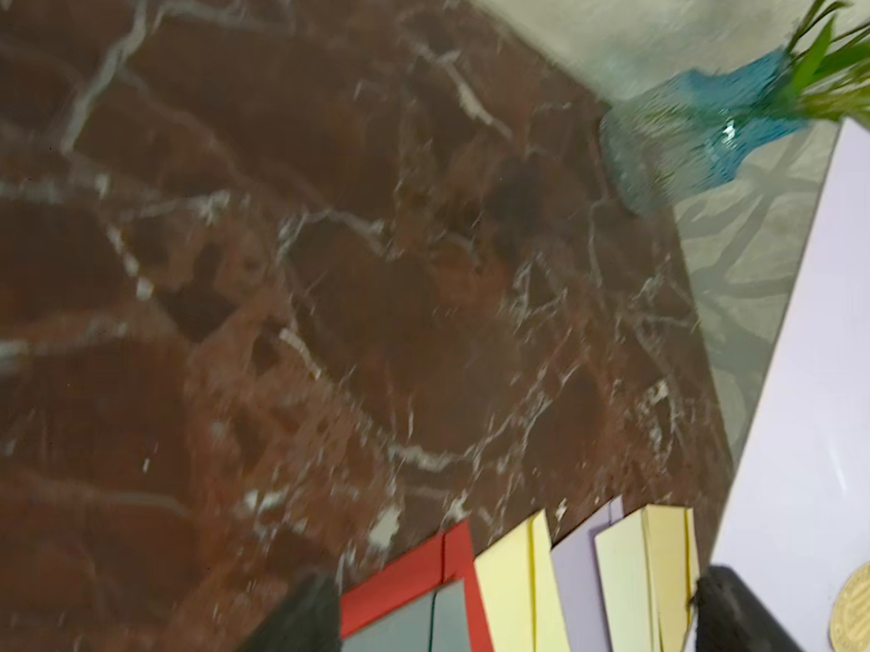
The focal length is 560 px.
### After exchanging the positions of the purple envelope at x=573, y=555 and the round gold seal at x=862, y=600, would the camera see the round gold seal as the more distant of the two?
Yes

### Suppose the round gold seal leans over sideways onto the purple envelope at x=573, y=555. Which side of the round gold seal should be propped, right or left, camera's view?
Left

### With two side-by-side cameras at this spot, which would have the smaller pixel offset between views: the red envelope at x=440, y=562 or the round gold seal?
The red envelope

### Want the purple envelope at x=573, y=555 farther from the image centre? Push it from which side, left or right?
Left

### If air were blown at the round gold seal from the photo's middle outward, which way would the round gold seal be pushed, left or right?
Right

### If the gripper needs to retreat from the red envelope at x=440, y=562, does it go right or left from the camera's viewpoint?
Right

